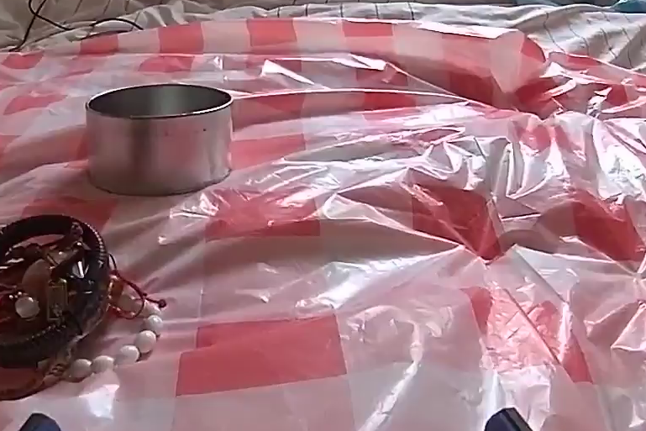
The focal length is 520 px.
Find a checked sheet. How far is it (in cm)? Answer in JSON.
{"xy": [439, 300], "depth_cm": 20.4}
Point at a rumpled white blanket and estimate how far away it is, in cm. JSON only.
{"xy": [187, 6], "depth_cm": 79.7}
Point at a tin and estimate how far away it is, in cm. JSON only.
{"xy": [160, 139], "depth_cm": 29.1}
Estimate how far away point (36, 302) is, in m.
0.197
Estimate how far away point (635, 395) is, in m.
0.167
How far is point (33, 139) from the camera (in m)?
0.351
